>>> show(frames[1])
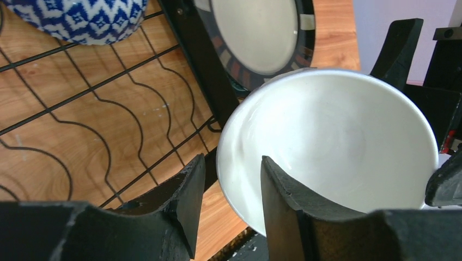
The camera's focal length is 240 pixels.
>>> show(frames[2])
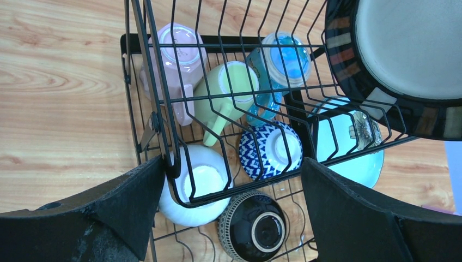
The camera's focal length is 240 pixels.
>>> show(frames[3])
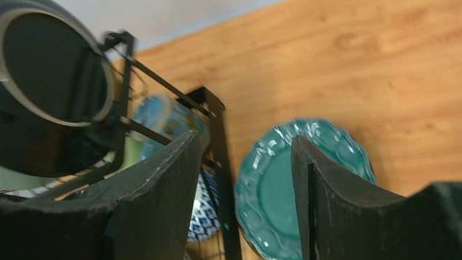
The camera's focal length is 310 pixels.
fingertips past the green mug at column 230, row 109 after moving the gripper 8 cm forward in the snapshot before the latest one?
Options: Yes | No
No
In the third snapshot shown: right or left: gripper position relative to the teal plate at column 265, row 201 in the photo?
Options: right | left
left
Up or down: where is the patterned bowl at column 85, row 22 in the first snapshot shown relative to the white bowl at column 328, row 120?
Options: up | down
up
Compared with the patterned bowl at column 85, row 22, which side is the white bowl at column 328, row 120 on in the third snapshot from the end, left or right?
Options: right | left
right
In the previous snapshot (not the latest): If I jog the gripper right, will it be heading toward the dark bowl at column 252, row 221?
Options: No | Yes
Yes
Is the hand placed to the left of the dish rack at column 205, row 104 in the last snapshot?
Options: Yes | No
No
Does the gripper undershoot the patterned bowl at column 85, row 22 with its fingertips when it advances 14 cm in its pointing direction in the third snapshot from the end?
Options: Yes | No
No
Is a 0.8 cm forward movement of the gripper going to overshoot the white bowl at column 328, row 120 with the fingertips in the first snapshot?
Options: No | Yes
No
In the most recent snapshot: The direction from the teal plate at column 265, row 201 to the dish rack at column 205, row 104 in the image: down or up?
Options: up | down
up
